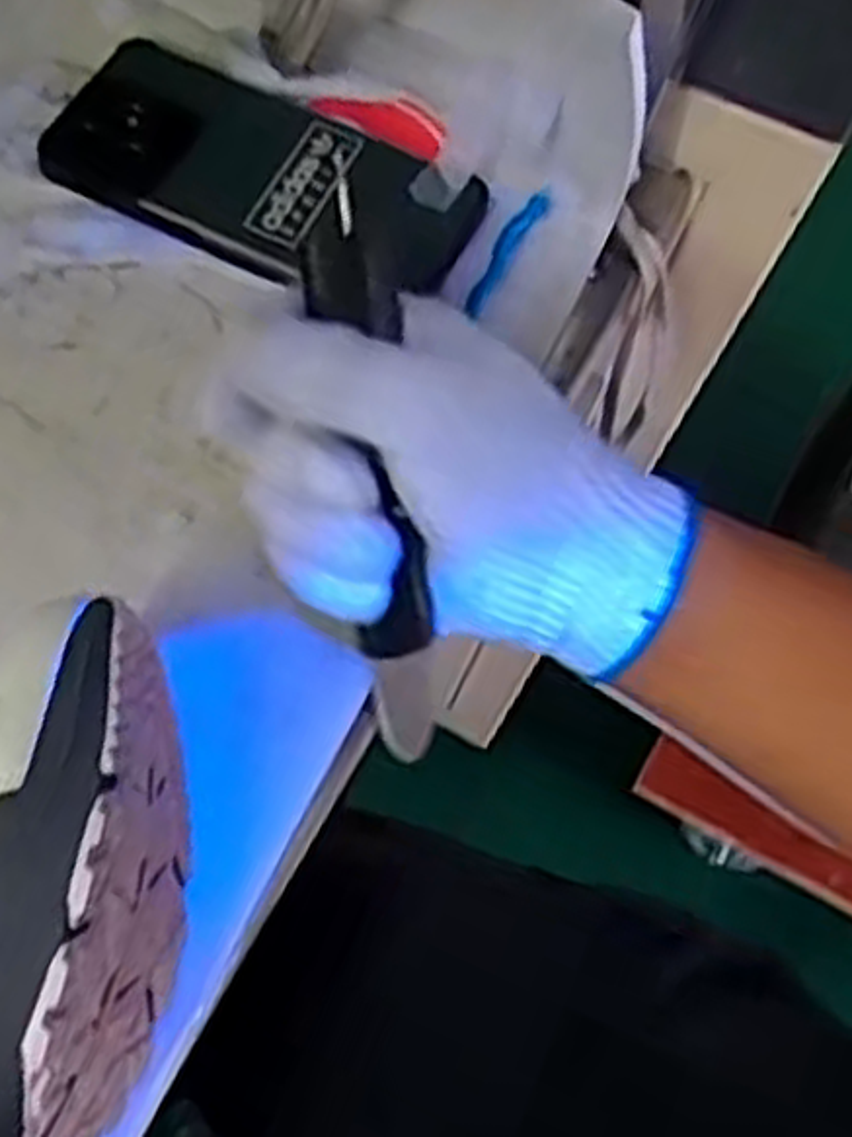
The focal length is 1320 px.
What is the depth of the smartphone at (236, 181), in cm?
51.3
